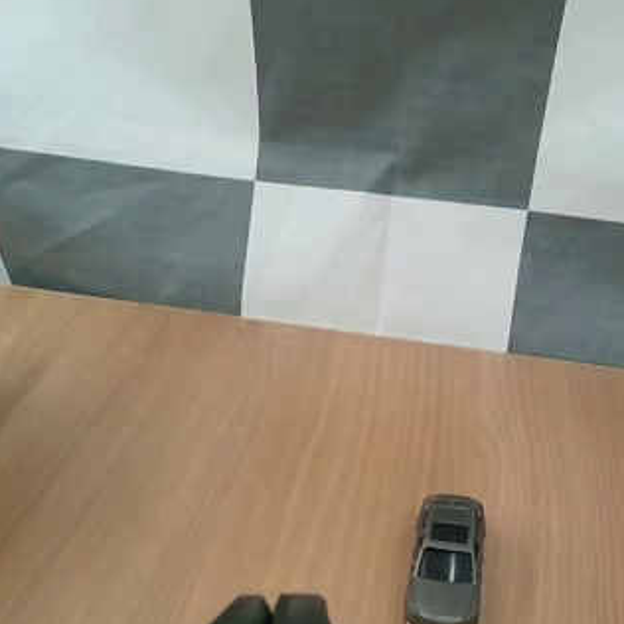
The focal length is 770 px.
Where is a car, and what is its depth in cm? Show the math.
Pixel: (445, 587)
Opposite edges: (413, 565), (482, 570)
Size in the image = sqrt((482 - 413)^2 + (570 - 565)^2) = 69 px
Actual size: about 2.5 cm
Depth = focal length * actual size / size in the image = 770 * 2.5 / 69 = 27.9 cm
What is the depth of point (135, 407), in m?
0.372
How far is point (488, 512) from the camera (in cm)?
33.0
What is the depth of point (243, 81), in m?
0.412
